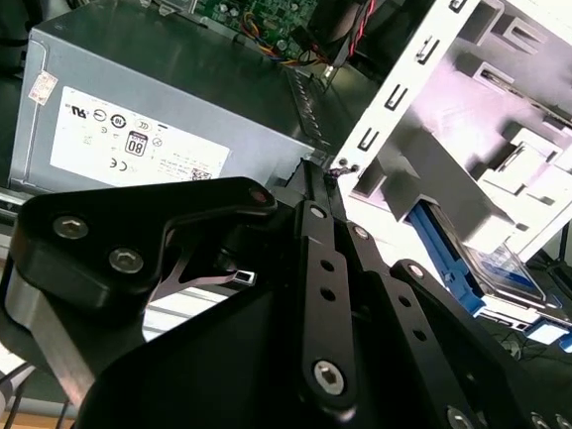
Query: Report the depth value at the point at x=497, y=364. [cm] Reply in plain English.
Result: The camera sees the point at x=497, y=364 at a depth of 9.0 cm.
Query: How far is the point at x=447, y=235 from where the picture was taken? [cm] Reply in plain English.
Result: The depth of the point at x=447, y=235 is 32.8 cm.
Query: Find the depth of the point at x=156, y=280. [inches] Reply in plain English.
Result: The camera sees the point at x=156, y=280 at a depth of 2.9 in.
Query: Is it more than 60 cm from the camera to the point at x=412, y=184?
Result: no
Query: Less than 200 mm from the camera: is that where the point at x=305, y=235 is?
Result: yes
